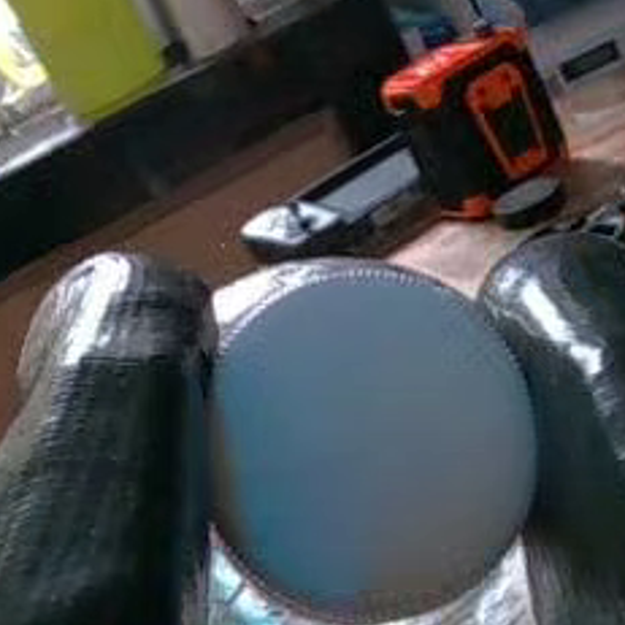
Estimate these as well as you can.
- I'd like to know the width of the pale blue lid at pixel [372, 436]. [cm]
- Around 2.6 cm
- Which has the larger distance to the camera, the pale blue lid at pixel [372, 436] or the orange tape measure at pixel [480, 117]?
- The orange tape measure
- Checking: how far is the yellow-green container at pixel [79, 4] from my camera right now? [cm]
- Around 112.9 cm
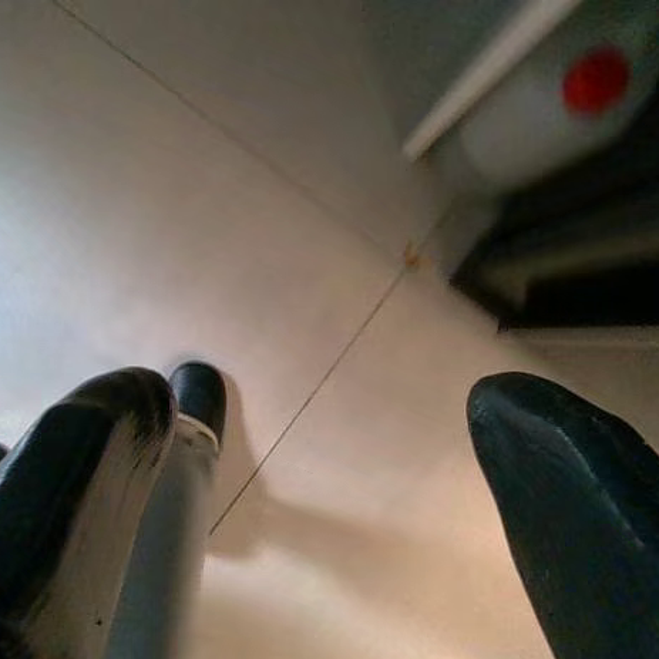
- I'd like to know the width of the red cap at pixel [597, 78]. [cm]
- Around 5.7 cm
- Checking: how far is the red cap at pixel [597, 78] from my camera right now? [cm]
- Around 43.9 cm
